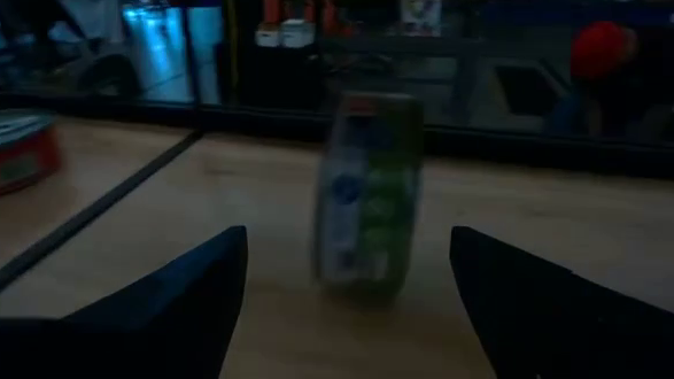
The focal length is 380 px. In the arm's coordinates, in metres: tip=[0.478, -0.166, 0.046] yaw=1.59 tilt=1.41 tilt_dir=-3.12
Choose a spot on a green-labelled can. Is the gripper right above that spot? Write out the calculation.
Green-labelled can: pixel (365, 195)
Going straight down, the gripper lands at: (354, 359)
Offset right in the picture ~ 0.005 m
Offset up in the picture ~ 0.017 m
Picture right, in the arm's axes = (cos(yaw), sin(yaw)) = (cos(1.59), sin(1.59)) = (-0.019, 1.000)
Picture up, in the arm's axes = (-sin(yaw), cos(yaw)) = (-1.000, -0.019)
Move = offset right * picture right + offset up * picture up = 0.005 * (-0.019, 1.000) + 0.017 * (-1.000, -0.019) = (-0.017, 0.005) m
New position = tip + move = (0.478, -0.166) + (-0.017, 0.005) = (0.461, -0.161) m
Distance to move = sqrt((-0.017)**2 + 0.005**2) = 0.018 m
Lined up (within 0.02 m)? 0.018 < 0.02, so yes
